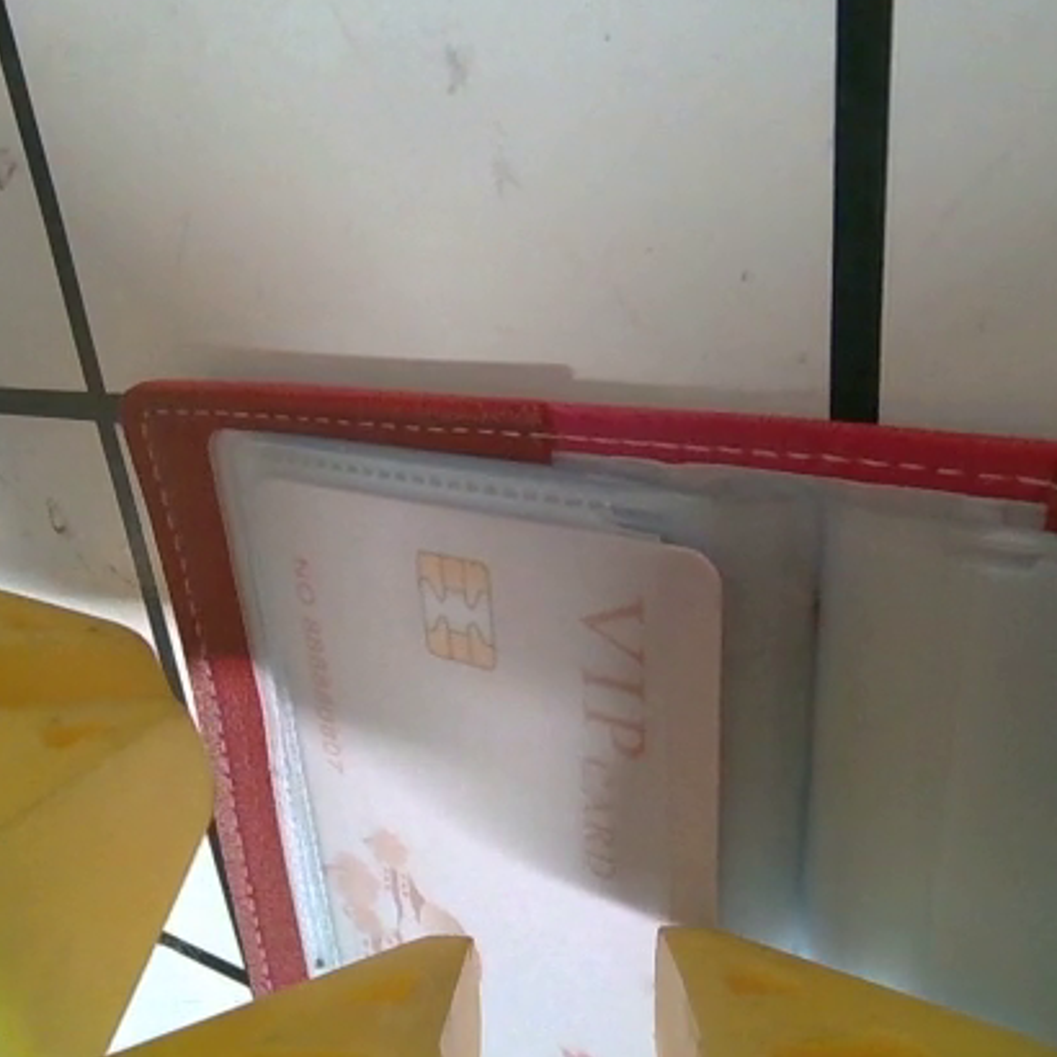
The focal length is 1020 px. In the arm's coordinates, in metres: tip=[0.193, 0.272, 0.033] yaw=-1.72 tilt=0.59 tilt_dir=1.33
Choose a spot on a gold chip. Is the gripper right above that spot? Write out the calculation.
Gold chip: pixel (455, 607)
Going straight down, the gripper lands at: (637, 902)
Gap right in the picture ~ -0.020 m
Gap up in the picture ~ 0.028 m
Picture right, in the arm's axes = (cos(yaw), sin(yaw)) = (cos(-1.72), sin(-1.72)) = (-0.149, -0.989)
Picture up, in the arm's axes = (-sin(yaw), cos(yaw)) = (0.989, -0.149)
Move = gap right * picture right + gap up * picture up = -0.020 * (-0.149, -0.989) + 0.028 * (0.989, -0.149) = (0.031, 0.016) m
Goal = tip + move = (0.193, 0.272) + (0.031, 0.016) = (0.224, 0.288) m
Length of the move = sqrt(0.031**2 + 0.016**2) = 0.035 m
Lined up (within 0.02 m)? 0.035 >= 0.02, so no
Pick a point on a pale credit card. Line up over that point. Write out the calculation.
Pale credit card: pixel (493, 728)
Going straight down, the gripper lands at: (637, 902)
Gap right in the picture ~ -0.017 m
Gap up in the picture ~ 0.016 m
Picture right, in the arm's axes = (cos(yaw), sin(yaw)) = (cos(-1.72), sin(-1.72)) = (-0.149, -0.989)
Picture up, in the arm's axes = (-sin(yaw), cos(yaw)) = (0.989, -0.149)
Move = gap right * picture right + gap up * picture up = -0.017 * (-0.149, -0.989) + 0.016 * (0.989, -0.149) = (0.018, 0.014) m
Goal = tip + move = (0.193, 0.272) + (0.018, 0.014) = (0.211, 0.286) m
Length of the move = sqrt(0.018**2 + 0.014**2) = 0.023 m
Lined up to begin with (within 0.02 m)? 0.023 >= 0.02, so no
